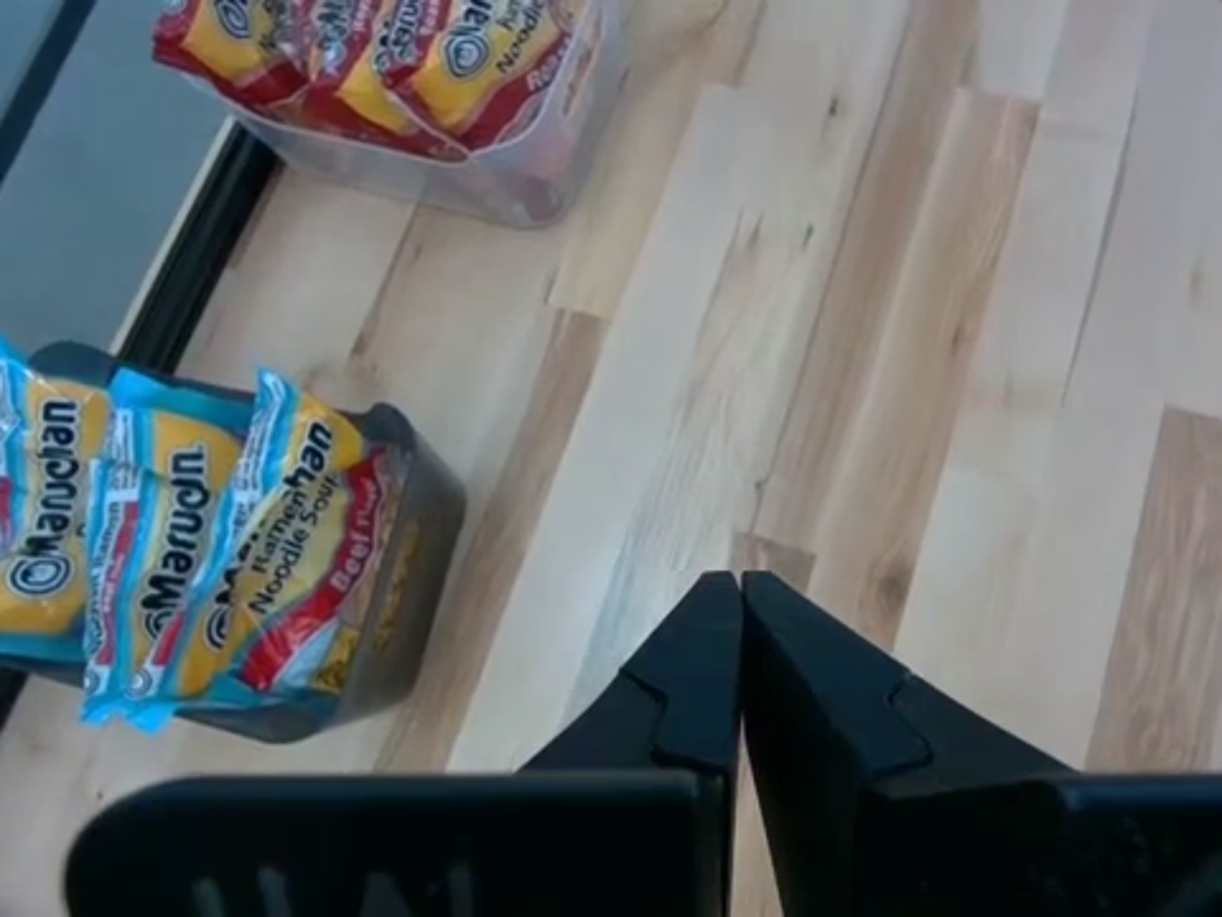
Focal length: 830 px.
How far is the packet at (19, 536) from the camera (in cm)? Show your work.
True size ≈ 11.4 cm
Edges: (7, 653), (38, 374)
Size in the image = √((38 − 7)² + (653 − 374)²) = 281 px
Distance from the camera = focal length × true size ÷ size in the image = 830 × 11.4 ÷ 281 = 33.7 cm
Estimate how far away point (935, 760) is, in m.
0.060
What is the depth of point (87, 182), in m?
1.525
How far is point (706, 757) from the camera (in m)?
0.061
